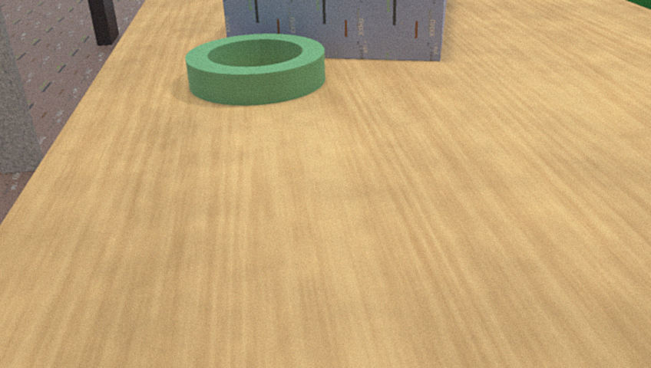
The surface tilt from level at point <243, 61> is 90°.
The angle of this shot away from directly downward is 61°.
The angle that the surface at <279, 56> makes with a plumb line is 0°.
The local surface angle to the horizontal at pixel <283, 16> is 90°.
